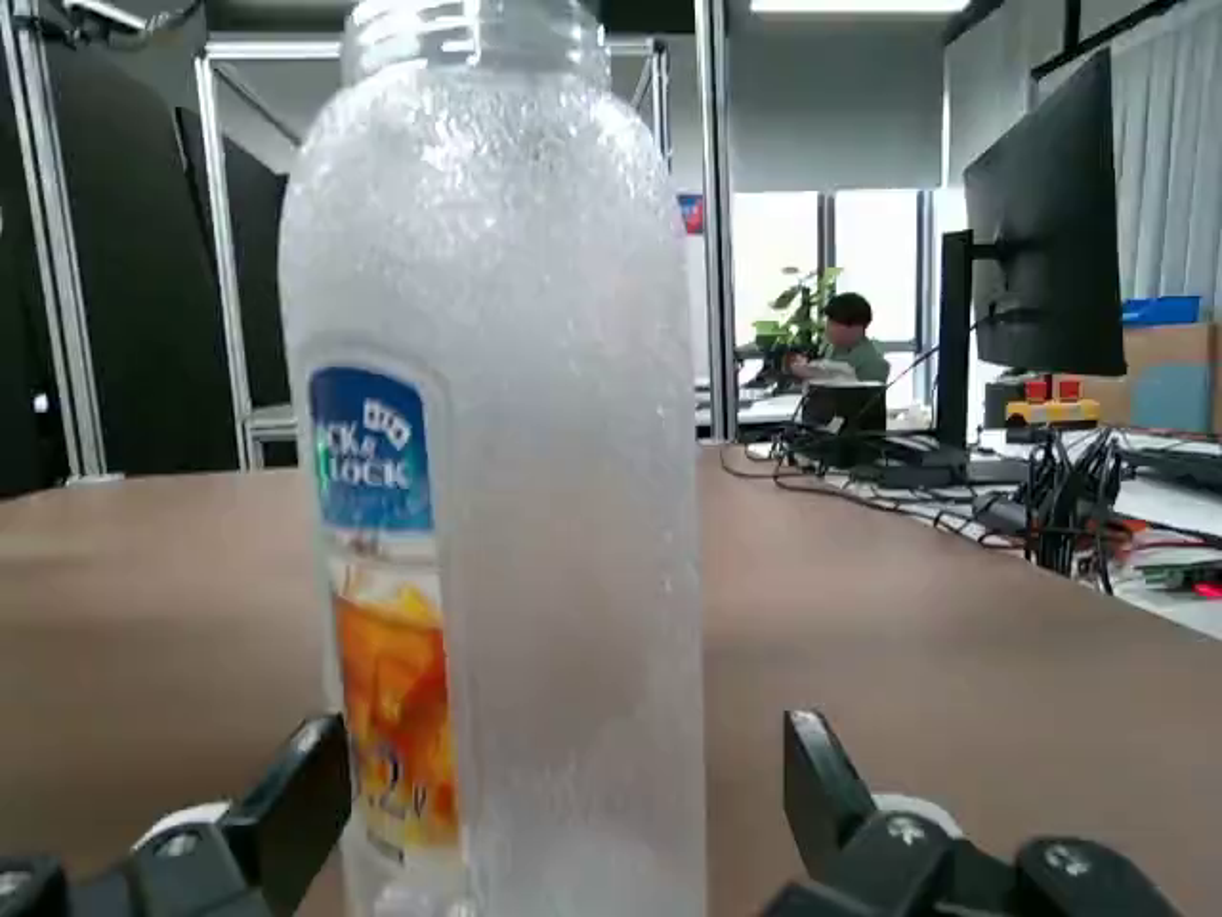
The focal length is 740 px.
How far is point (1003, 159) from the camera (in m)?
0.938
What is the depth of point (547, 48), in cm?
11.9
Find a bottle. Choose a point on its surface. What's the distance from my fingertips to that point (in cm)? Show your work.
Where the fingertips would meet: pixel (573, 721), depth ≈ 15.6 cm
Bottle: pixel (485, 291), depth ≈ 11.4 cm
Ahead = object depth - fingertip depth = 11.4 - 15.6 = -4.2 cm
Right of the fingertips ≈ -1.1 cm
Down from the fingertips ≈ -8.1 cm
Total distance = sqrt(ahead^2 + right^2 + down^2) = sqrt((-4.2)^2 + (-1.1)^2 + (-8.1)^2) = 9.2 cm
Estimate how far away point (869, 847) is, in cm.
9.5
